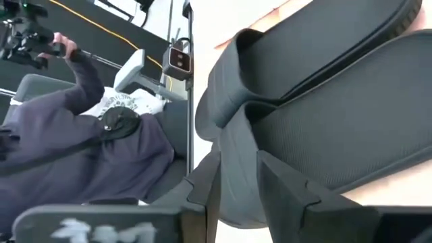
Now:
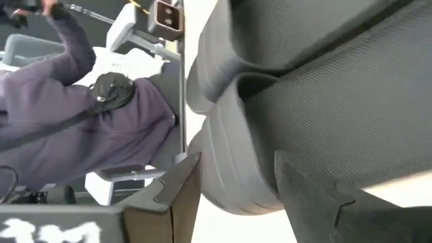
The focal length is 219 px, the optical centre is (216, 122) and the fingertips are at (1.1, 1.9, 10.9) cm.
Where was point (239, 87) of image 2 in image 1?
[246, 112]
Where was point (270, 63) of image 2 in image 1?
[270, 94]
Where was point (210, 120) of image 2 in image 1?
[220, 141]
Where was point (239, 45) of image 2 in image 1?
[245, 79]
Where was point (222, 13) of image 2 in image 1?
[231, 55]
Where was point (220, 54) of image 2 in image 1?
[229, 85]
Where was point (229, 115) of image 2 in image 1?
[239, 134]
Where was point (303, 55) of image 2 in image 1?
[297, 88]
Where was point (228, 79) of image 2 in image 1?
[236, 107]
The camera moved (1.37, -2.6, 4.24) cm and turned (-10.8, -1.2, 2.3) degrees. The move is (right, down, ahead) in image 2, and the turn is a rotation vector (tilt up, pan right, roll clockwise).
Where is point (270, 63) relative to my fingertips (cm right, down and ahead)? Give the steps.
In image 1: (270, 94)
Lens distortion: small
Corrected for the turn = (270, 94) rotated by (10.8, 1.2, -2.3) degrees = (275, 48)
Disparity in y = 48 - 63 = -15 px
Pixels from centre = 48 - 122 = -74 px
Depth = (focal length * move down - pixels from centre * move ahead) / disparity = (219 * (-2.6) - (-74) * 4.24) / (-15) = (-569.4 - (-313.76)) / (-15) = -255.64 / (-15) = 17.0 cm
Right of the camera = (x - centre x) * depth / focal length = (270 - 216) * 17.0 / 219 = 4.2 cm
Down from the camera = (y - centre y) * depth / focal length = (63 - 122) * 17.0 / 219 = -4.6 cm
Offset = (right, down, depth) - fingertips = (4.2, -4.6, 17.0) - (1.1, 1.9, 10.9) = (3.1, -6.5, 6.1) cm
Between the fingers? no
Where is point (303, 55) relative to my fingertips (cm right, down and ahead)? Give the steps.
In image 1: (297, 88)
Lens distortion: small
Corrected for the turn = (297, 88) rotated by (10.8, 1.2, -2.3) degrees = (304, 40)
Disparity in y = 40 - 55 = -15 px
Pixels from centre = 40 - 122 = -82 px
Depth = (focal length * move down - pixels from centre * move ahead) / disparity = (219 * (-2.6) - (-82) * 4.24) / (-15) = (-569.4 - (-347.68)) / (-15) = -221.72 / (-15) = 14.8 cm
Right of the camera = (x - centre x) * depth / focal length = (303 - 216) * 14.8 / 219 = 5.9 cm
Down from the camera = (y - centre y) * depth / focal length = (55 - 122) * 14.8 / 219 = -4.5 cm
Offset = (right, down, depth) - fingertips = (5.9, -4.5, 14.8) - (1.1, 1.9, 10.9) = (4.8, -6.4, 3.9) cm
Between the fingers? no
